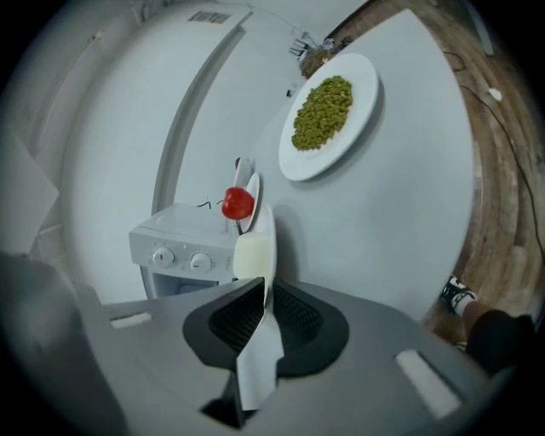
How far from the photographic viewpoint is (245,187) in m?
0.403

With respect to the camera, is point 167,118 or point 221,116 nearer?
point 167,118

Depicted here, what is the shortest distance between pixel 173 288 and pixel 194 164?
1.125m

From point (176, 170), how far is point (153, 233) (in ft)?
4.041

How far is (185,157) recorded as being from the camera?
108.1cm

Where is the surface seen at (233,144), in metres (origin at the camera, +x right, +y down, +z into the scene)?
(-0.391, -0.742, 1.208)

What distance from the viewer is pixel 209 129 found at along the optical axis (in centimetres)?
109.3

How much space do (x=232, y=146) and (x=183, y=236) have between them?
1252 millimetres

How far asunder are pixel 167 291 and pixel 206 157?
3.920ft

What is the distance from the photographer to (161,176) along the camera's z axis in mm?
987

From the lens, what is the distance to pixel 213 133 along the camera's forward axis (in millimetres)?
1116

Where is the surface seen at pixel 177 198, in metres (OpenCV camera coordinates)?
(-0.961, -0.173, 1.142)

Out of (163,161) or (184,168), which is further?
(184,168)

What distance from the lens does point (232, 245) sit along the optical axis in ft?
0.873

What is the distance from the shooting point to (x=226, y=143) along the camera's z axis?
1186 millimetres

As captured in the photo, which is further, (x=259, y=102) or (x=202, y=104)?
(x=259, y=102)

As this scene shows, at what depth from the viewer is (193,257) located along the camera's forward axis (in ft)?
0.755
